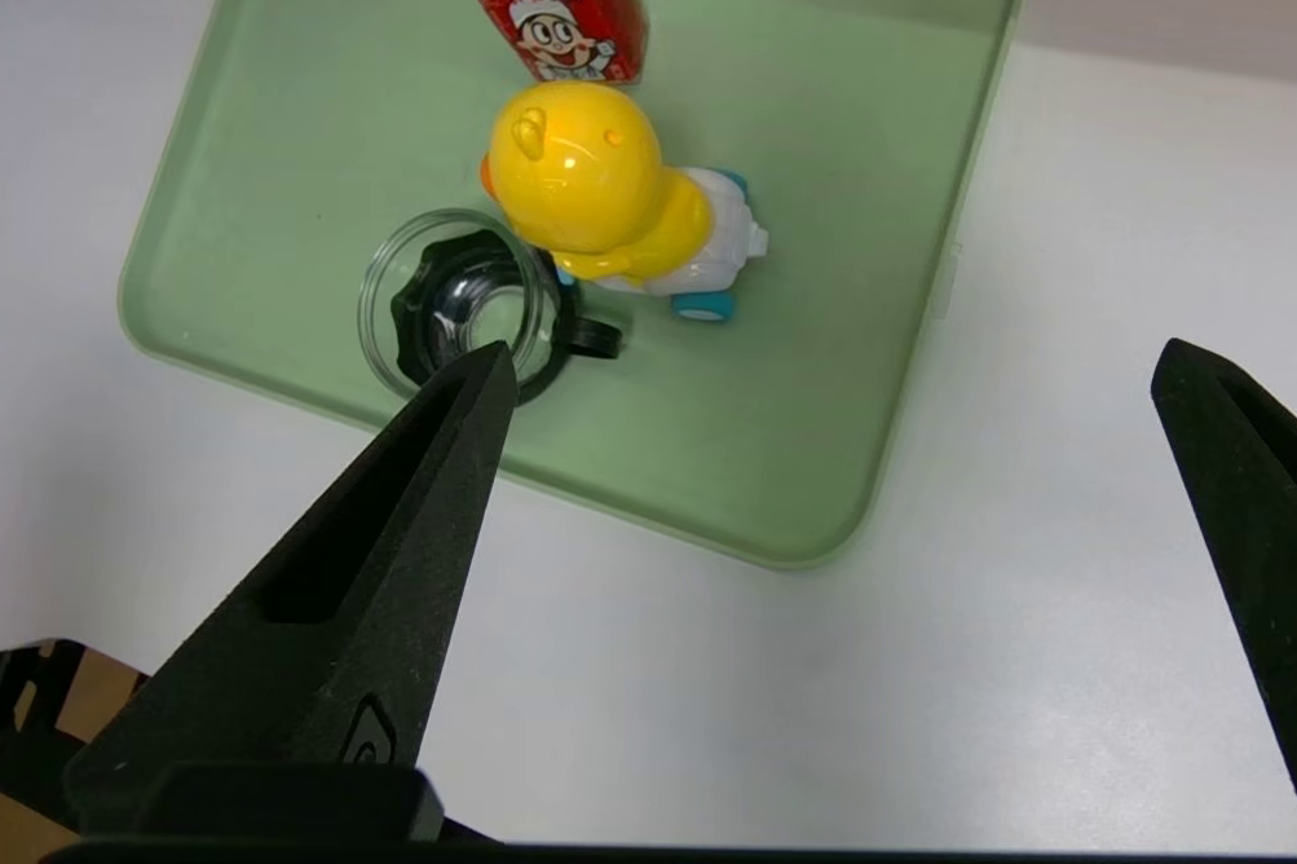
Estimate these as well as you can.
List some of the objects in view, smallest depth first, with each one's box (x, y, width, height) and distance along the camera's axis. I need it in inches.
- yellow duck toy: [481, 81, 287, 240]; 9.6 in
- glass cup: [357, 208, 264, 196]; 13.7 in

